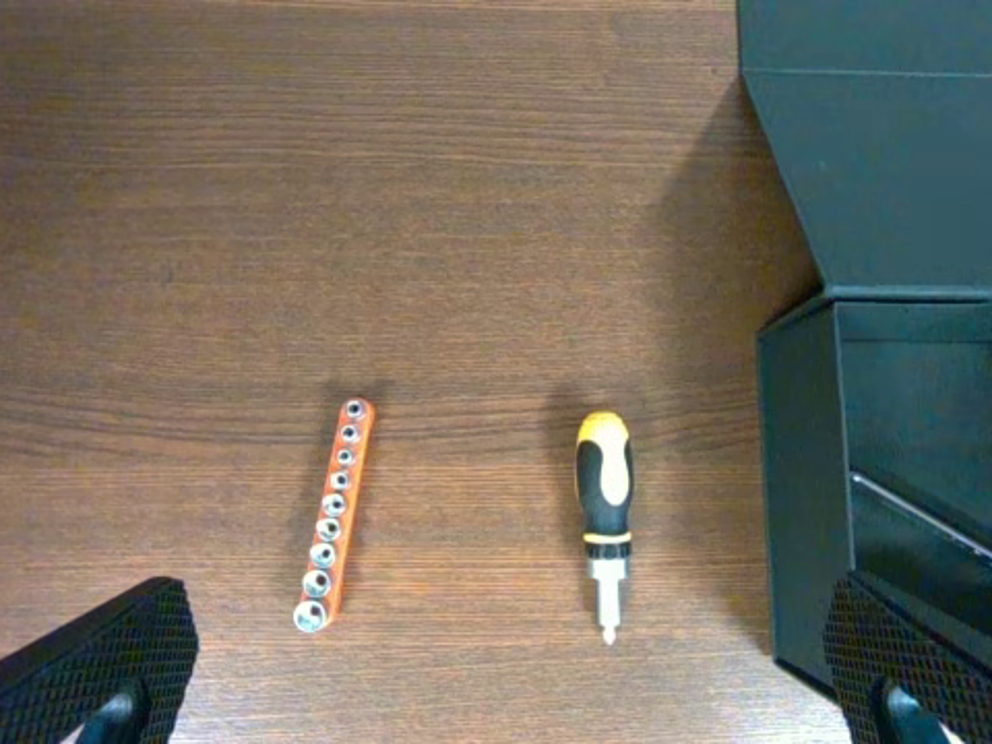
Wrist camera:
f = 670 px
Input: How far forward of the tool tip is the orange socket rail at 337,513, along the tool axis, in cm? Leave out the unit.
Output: 21.0
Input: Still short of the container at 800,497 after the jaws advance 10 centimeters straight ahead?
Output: Yep
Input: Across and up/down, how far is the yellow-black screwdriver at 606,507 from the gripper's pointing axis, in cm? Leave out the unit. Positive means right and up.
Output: 4.7, -13.9
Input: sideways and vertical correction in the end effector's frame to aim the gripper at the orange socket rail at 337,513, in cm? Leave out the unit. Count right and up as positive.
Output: -9.2, -14.6
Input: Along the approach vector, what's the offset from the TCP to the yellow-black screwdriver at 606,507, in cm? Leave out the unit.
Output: 20.6
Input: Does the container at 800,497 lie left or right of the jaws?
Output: right
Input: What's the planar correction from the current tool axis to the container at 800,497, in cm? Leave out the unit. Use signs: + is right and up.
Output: 14.2, -12.9
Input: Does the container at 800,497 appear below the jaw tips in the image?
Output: Nope
